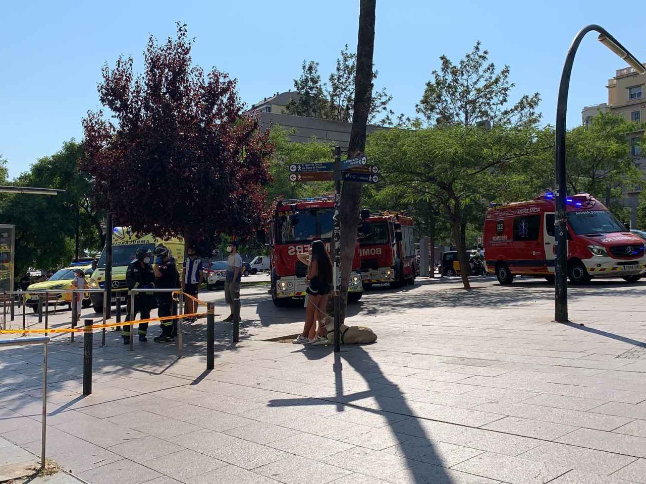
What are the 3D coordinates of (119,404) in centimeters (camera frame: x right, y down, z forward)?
(-213, 171, 707)

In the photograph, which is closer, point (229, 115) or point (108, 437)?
point (108, 437)

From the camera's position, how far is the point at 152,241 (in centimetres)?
2162

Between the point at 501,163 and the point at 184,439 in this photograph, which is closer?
the point at 184,439

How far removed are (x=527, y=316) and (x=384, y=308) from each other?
4430mm

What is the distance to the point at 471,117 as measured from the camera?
42.9m

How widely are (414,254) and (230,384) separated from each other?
22924 millimetres

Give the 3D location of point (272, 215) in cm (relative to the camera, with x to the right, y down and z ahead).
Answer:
(-138, -74, 1863)

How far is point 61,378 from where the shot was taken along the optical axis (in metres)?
8.68

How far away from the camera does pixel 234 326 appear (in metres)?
11.7

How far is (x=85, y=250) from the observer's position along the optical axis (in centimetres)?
5757

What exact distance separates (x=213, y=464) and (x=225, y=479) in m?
0.37

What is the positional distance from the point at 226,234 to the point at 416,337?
7.55m

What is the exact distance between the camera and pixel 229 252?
15.9 metres

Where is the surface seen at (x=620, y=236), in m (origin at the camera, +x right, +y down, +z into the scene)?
(8.55, -0.17, 19.89)

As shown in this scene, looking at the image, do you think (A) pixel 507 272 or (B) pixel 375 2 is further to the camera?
(A) pixel 507 272

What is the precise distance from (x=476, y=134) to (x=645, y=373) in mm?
16334

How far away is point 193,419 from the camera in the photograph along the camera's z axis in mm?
6251

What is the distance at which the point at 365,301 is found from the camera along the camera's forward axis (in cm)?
1960

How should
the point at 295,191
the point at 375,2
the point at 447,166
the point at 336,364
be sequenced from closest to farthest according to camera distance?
1. the point at 336,364
2. the point at 375,2
3. the point at 447,166
4. the point at 295,191

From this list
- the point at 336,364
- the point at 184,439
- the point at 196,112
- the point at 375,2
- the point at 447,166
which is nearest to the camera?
the point at 184,439

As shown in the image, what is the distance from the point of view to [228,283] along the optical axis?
1577cm

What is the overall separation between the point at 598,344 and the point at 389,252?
1321 cm
